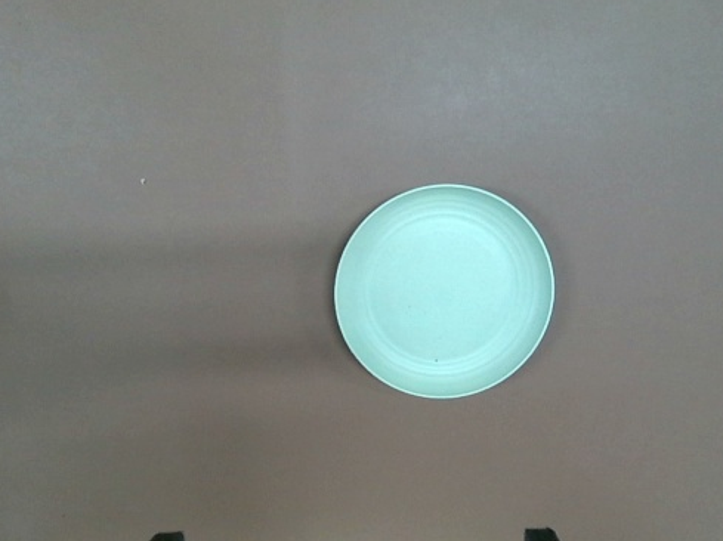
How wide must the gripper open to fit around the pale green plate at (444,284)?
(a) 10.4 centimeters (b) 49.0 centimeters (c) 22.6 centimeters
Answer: (c) 22.6 centimeters
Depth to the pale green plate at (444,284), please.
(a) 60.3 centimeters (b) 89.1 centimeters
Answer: (a) 60.3 centimeters
